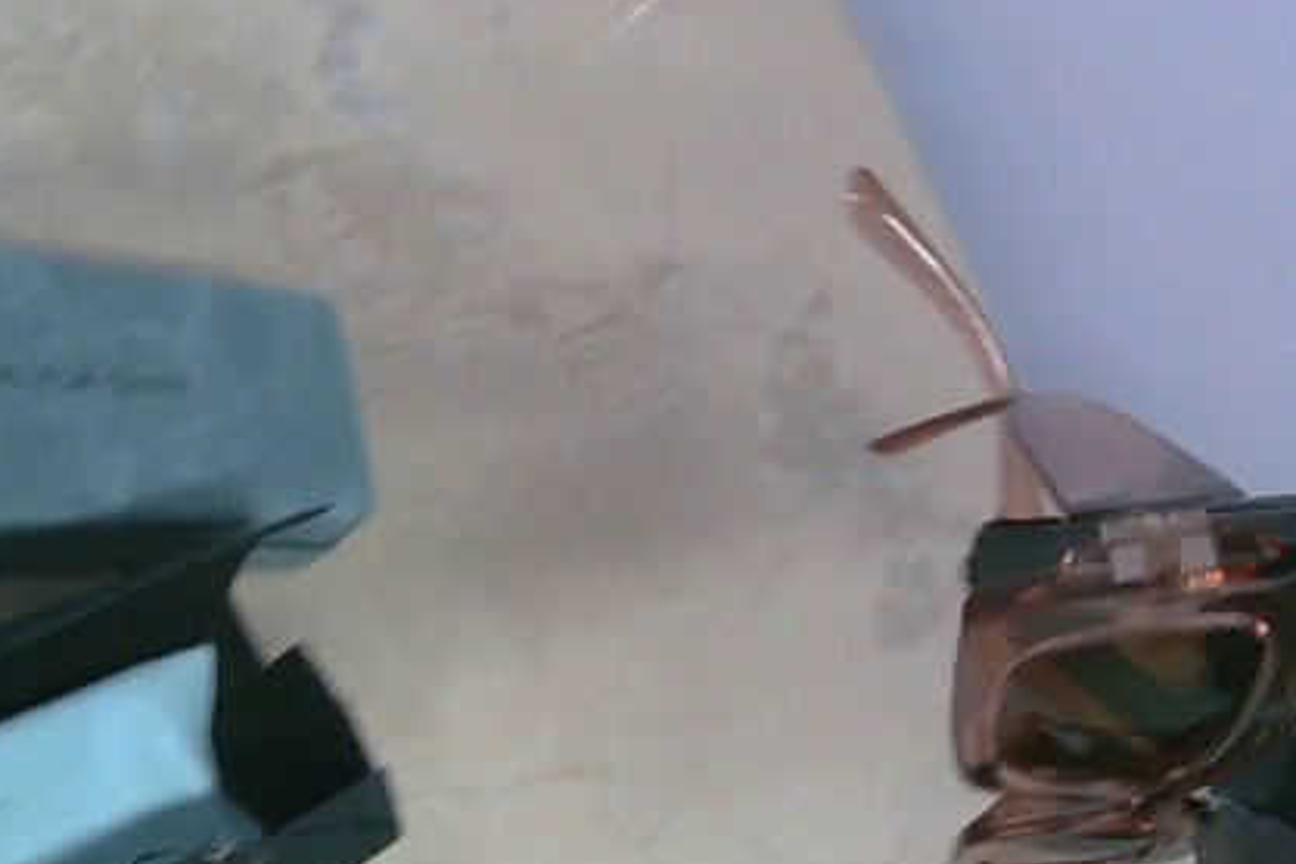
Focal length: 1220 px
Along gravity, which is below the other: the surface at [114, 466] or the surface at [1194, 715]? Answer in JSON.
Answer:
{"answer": "surface at [114, 466]"}
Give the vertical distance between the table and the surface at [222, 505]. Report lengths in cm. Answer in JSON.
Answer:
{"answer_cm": 3.5}
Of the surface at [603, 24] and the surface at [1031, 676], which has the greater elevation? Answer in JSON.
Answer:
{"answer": "surface at [1031, 676]"}
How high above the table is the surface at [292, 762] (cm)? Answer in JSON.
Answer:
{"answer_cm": 1.8}
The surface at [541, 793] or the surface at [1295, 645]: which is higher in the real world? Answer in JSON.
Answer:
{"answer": "surface at [1295, 645]"}
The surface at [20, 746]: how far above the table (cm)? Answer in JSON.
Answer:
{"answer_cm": 1.8}
